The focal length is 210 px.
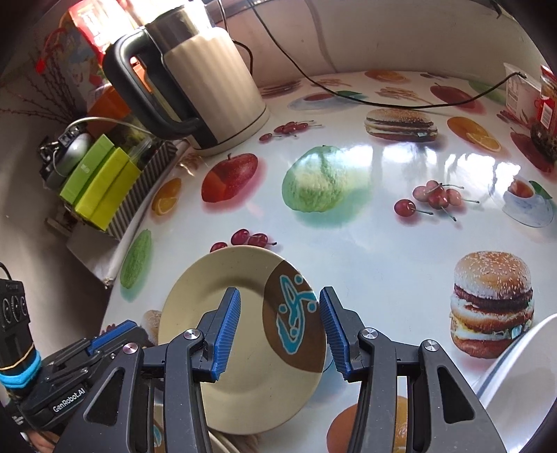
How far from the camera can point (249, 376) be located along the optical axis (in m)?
0.13

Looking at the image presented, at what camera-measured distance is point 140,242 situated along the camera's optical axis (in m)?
0.27

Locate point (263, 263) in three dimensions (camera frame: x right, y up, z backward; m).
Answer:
(-0.011, -0.020, -0.156)

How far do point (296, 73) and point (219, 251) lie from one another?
406 millimetres

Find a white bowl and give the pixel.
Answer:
[522,383]

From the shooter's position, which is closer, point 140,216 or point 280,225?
point 280,225

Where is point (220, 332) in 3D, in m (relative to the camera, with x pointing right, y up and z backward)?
(-0.023, -0.039, -0.080)

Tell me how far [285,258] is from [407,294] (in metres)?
0.10

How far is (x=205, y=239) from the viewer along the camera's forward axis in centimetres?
21.8

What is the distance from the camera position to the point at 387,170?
0.578ft

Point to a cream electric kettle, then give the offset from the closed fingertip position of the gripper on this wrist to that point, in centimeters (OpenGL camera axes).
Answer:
(209, 87), offset (-8.9, 22.6, -8.5)

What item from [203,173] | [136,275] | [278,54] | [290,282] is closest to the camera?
[290,282]

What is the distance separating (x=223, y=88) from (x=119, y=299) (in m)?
0.32

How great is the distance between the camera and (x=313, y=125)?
251 mm

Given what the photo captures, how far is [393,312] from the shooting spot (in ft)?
0.40

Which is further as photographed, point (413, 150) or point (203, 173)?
point (203, 173)

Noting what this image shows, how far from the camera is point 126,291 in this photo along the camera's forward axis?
236 mm

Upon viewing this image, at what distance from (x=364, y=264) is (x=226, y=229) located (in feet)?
0.45

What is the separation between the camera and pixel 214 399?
12.1 cm
